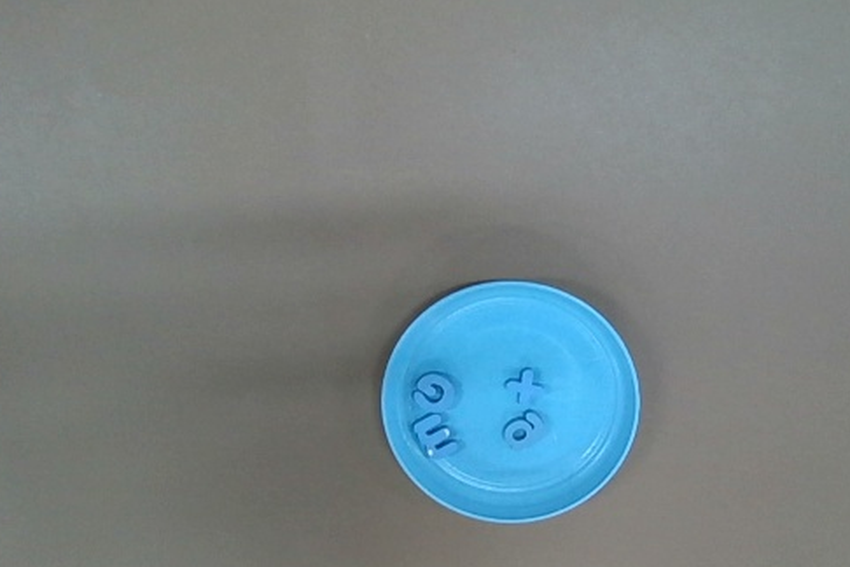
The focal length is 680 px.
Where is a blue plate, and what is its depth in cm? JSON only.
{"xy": [508, 399], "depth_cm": 53.9}
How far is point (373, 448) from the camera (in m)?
0.56
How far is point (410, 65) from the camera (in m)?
0.47
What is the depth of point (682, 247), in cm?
50.9
